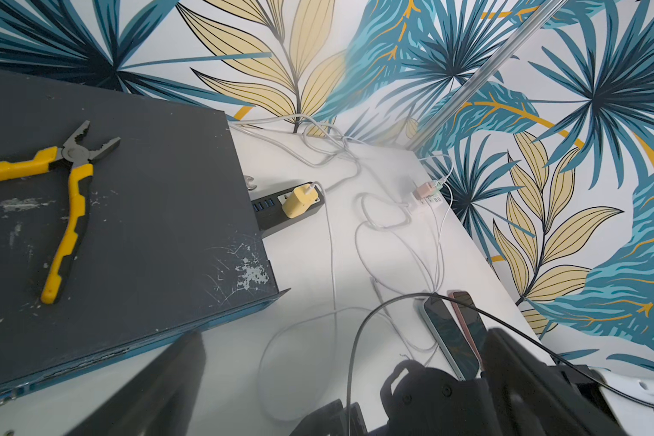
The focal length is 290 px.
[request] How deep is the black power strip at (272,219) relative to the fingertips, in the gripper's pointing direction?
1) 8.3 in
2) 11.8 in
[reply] 2)
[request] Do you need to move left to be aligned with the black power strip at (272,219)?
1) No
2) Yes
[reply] 2)
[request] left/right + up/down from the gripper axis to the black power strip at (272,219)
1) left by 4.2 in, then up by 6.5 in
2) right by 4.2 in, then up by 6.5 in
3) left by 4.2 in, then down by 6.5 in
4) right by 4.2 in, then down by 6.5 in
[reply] 3)
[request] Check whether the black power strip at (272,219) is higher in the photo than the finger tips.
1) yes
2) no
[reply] 1)
